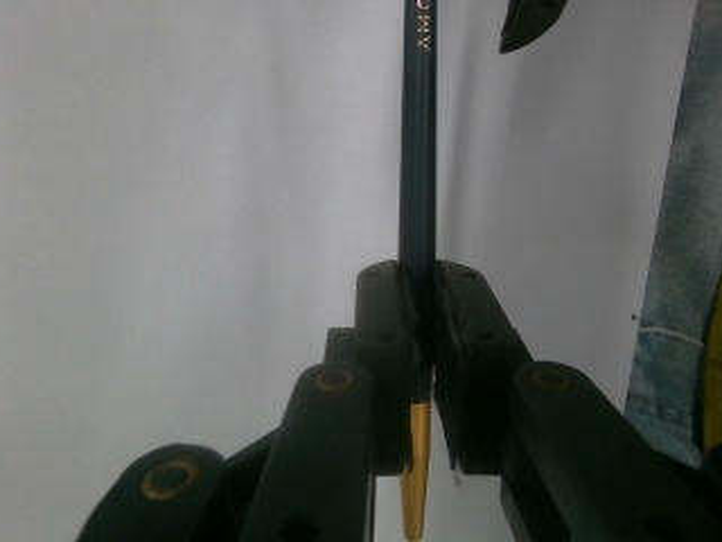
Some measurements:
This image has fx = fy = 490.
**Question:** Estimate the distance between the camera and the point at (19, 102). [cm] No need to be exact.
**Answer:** 17 cm

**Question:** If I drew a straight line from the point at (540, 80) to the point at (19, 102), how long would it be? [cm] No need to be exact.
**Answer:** 19 cm

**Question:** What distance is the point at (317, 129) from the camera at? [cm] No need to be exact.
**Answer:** 17 cm

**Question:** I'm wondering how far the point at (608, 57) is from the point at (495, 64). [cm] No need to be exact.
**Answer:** 4 cm

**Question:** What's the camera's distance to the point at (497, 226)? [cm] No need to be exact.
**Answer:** 17 cm

